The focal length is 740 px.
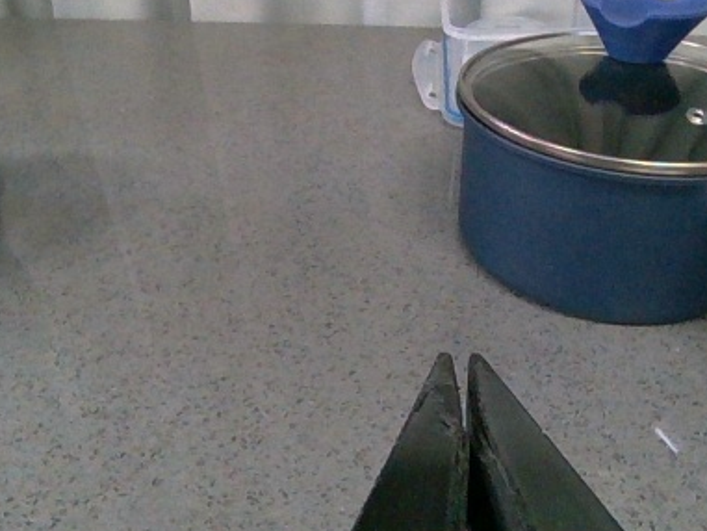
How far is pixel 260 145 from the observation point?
51.6cm

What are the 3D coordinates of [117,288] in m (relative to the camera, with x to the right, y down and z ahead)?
(-0.121, 0.011, 0.385)

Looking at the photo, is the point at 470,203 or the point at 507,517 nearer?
the point at 507,517

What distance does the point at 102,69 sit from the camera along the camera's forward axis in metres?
0.645

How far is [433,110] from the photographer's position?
0.561m

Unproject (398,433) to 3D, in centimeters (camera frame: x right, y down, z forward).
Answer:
(1.8, 6.7, 30.3)

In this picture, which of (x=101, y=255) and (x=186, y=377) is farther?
(x=101, y=255)

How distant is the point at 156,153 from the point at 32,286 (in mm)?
155

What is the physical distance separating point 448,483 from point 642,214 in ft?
0.870

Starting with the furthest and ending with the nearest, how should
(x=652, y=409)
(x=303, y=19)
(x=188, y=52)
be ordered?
(x=303, y=19) → (x=188, y=52) → (x=652, y=409)

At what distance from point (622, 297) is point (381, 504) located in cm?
29.5

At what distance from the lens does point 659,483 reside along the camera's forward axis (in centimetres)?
28.0

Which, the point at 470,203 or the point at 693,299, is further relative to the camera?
the point at 470,203

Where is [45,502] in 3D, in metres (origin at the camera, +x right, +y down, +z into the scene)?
(-0.113, 0.086, 0.281)

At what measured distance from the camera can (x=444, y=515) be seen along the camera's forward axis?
0.071 metres

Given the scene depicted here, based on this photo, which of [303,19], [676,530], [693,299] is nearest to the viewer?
[676,530]

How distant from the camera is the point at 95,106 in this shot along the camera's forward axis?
580mm

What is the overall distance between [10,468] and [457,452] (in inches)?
10.37

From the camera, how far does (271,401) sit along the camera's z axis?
1.045ft

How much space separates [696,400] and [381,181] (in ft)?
0.766

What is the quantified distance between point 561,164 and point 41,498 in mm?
242

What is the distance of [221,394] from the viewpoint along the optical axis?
1.057ft

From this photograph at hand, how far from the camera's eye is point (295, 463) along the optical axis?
29.2 centimetres
